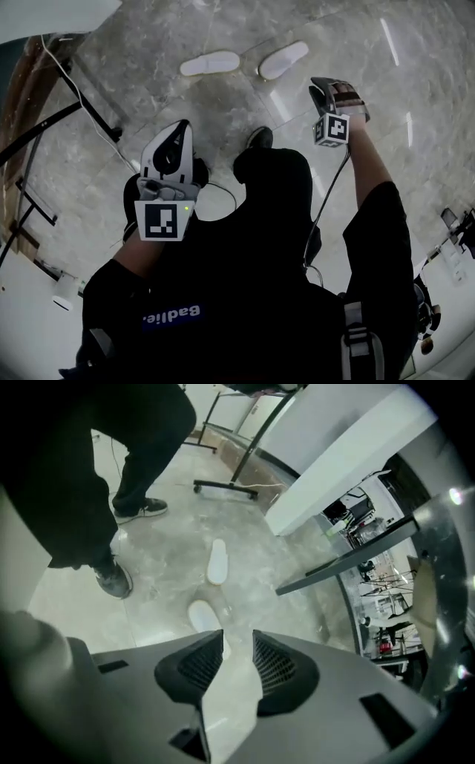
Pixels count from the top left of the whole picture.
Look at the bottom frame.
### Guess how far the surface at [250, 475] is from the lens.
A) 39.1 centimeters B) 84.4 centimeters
B

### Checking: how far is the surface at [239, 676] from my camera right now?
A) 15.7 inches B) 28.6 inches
A

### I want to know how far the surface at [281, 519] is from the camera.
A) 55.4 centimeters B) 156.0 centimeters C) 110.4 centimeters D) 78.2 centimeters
D

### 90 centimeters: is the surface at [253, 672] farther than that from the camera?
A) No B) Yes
A

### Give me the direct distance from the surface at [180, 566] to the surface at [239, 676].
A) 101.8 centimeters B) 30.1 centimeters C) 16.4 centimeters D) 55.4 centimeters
D

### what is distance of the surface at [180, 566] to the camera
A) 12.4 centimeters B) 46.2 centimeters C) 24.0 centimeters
B

